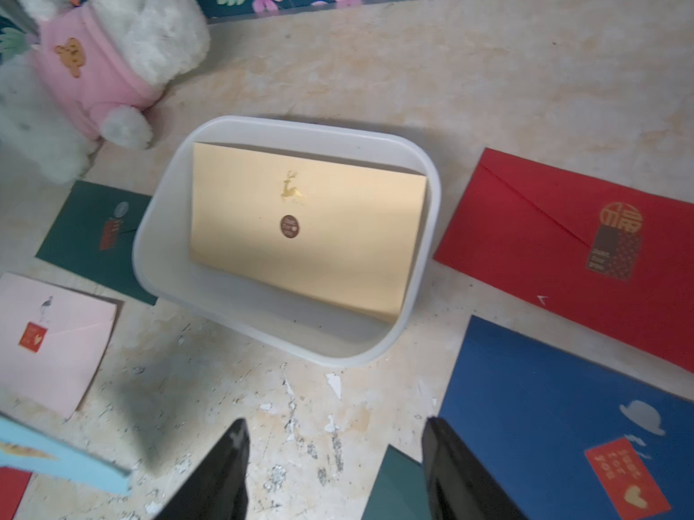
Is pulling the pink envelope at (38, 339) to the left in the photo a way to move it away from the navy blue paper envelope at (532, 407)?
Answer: yes
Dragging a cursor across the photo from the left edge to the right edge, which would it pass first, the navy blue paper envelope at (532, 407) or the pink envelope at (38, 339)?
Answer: the pink envelope
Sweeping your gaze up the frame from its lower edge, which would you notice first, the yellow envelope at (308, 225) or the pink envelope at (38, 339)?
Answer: the pink envelope
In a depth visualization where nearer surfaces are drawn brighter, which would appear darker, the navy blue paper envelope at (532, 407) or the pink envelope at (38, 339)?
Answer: the pink envelope
